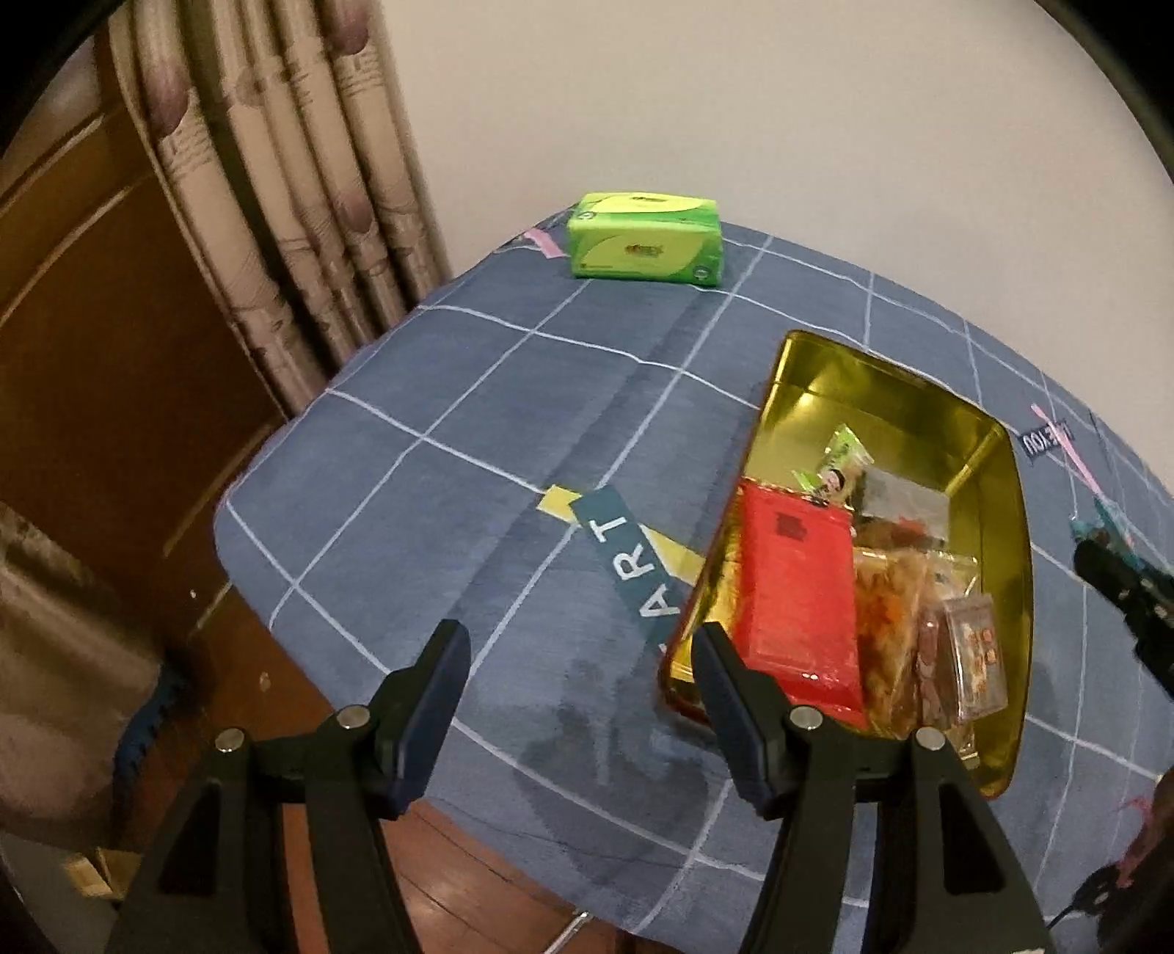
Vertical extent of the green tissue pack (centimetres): 6
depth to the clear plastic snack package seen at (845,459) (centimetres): 23
